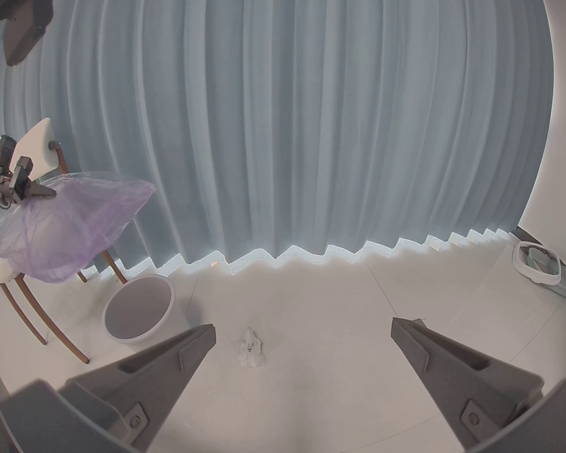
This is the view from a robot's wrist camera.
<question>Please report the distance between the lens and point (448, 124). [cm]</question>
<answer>53.3 cm</answer>
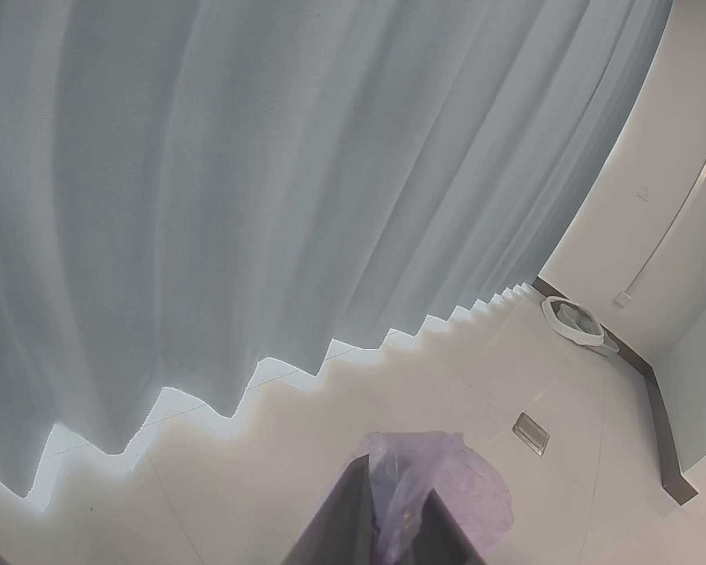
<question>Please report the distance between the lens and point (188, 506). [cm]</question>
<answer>37.1 cm</answer>
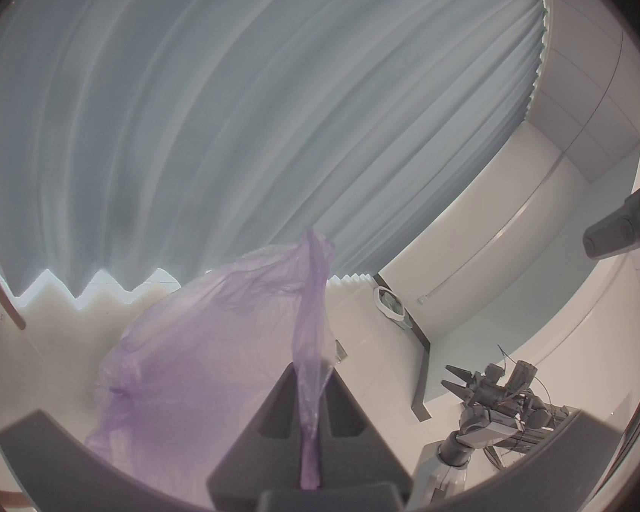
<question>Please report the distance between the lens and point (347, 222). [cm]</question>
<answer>92.5 cm</answer>
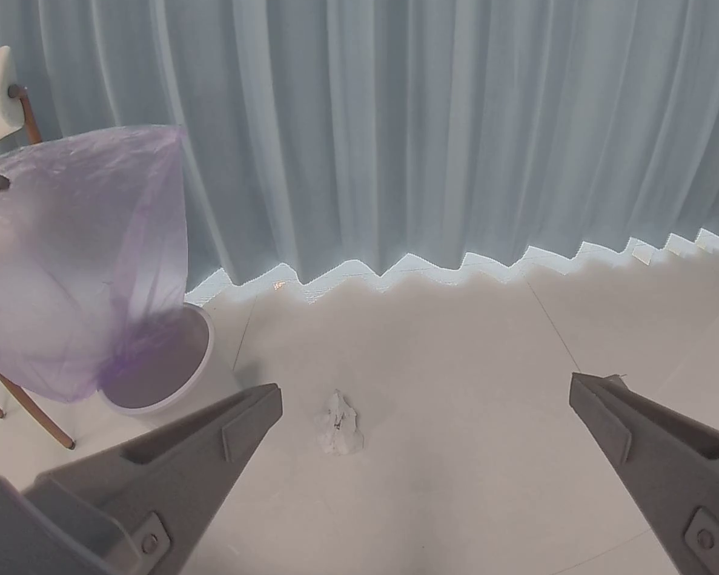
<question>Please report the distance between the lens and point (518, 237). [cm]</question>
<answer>78.7 cm</answer>
